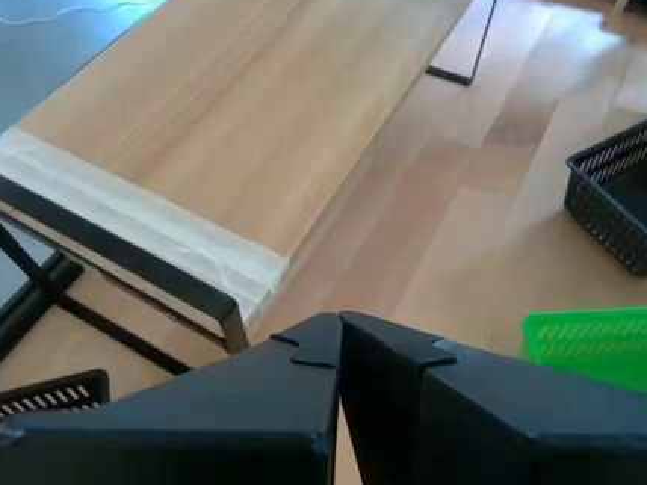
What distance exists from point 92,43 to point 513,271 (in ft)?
6.827

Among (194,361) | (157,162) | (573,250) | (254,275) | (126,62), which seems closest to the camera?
(254,275)

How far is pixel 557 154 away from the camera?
48.4 centimetres

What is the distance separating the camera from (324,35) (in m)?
0.342

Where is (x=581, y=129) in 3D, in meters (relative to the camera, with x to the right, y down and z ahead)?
(0.255, -0.112, 0.503)

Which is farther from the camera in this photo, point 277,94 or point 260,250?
point 277,94

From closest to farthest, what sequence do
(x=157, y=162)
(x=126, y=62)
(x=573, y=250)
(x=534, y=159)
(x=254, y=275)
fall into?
(x=254, y=275) → (x=157, y=162) → (x=126, y=62) → (x=573, y=250) → (x=534, y=159)

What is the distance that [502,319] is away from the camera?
38.7 cm

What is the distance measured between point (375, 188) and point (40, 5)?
91.52 inches

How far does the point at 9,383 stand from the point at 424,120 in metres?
0.440

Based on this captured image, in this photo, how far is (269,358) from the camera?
0.236ft

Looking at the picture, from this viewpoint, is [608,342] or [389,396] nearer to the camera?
[389,396]

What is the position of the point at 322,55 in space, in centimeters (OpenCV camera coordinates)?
(-0.1, -12.5, 33.0)

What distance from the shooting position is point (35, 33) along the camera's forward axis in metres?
1.978

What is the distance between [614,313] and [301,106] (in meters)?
0.244

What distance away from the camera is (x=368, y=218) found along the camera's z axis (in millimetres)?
439

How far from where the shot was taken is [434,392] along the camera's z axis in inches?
2.44

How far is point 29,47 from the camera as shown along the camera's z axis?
193.2cm

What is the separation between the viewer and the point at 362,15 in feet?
1.144

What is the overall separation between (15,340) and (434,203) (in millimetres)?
372

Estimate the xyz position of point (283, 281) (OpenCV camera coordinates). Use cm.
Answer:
(-2.1, 2.0, 24.5)

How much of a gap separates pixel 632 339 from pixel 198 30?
0.376 m

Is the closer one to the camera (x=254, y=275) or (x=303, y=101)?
(x=254, y=275)
